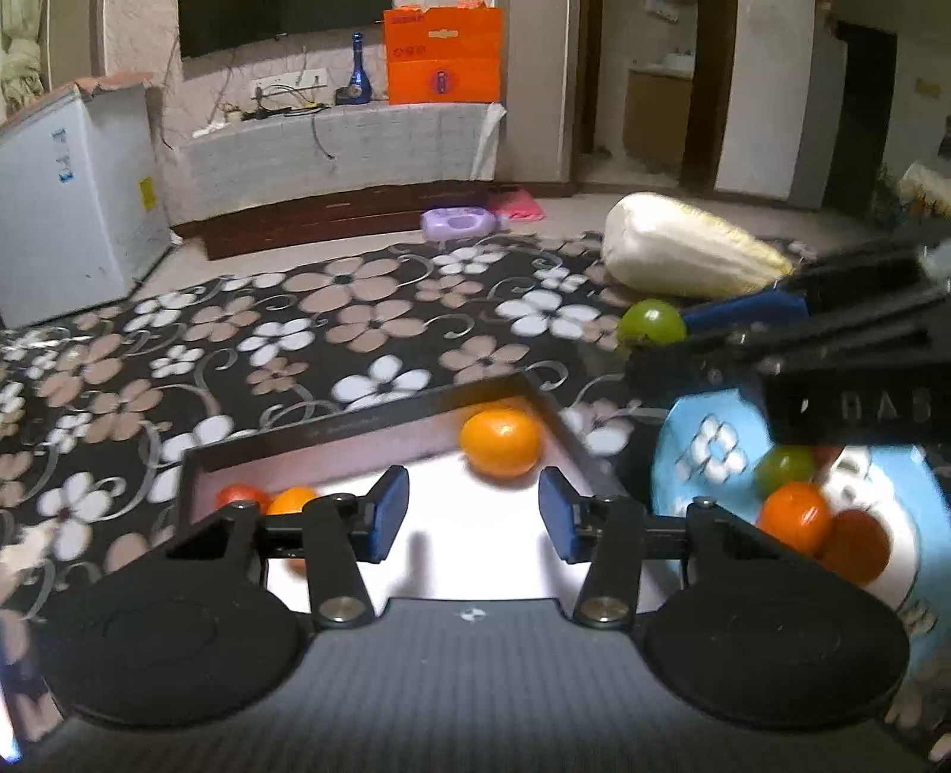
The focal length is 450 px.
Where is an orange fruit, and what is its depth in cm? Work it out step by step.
Location: (500, 441)
Edge pixels: (459, 443), (541, 443)
Apparent size = 541 - 459 = 82 px
True size ≈ 3.9 cm
Depth = focal length × true size / apparent size = 450 × 3.9 / 82 = 21.4 cm
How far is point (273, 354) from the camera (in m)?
0.301
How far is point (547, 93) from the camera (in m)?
1.767
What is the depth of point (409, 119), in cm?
138.8
